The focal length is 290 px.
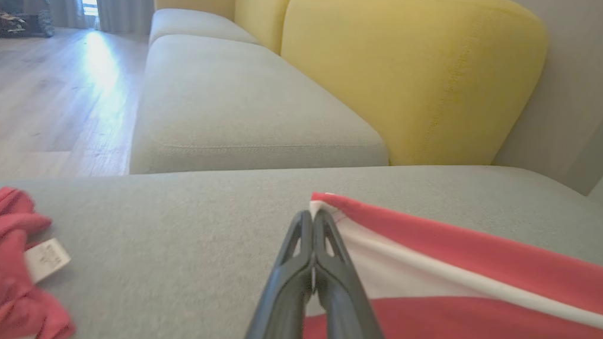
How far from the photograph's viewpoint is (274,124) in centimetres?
63.1

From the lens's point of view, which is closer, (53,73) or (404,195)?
(404,195)

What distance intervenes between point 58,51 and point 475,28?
269.4 centimetres

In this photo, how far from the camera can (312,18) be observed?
4.010 feet

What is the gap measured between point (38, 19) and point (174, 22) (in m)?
1.660

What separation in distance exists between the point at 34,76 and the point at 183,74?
1476 millimetres

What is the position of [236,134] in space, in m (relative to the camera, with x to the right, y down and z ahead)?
(-0.126, -0.067, 0.580)

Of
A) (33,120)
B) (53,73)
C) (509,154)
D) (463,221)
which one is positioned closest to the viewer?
(463,221)

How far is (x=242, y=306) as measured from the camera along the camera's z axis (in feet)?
0.716

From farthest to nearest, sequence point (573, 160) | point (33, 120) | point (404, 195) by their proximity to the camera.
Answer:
point (33, 120) > point (573, 160) > point (404, 195)

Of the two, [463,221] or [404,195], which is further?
[404,195]

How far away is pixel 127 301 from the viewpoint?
8.22 inches

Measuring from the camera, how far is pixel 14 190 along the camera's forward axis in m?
0.255

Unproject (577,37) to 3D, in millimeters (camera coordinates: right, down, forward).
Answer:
(639, -310, 646)

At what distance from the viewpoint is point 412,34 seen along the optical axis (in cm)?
71.1

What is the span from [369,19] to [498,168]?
555mm

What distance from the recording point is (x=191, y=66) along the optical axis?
2.911 feet

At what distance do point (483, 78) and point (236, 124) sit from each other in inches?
21.26

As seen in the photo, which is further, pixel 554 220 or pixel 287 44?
pixel 287 44

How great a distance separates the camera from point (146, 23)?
3180mm

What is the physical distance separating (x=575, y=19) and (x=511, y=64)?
210mm

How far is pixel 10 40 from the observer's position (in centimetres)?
224.8

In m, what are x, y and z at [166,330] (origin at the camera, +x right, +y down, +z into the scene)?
(-0.095, 0.113, 0.194)
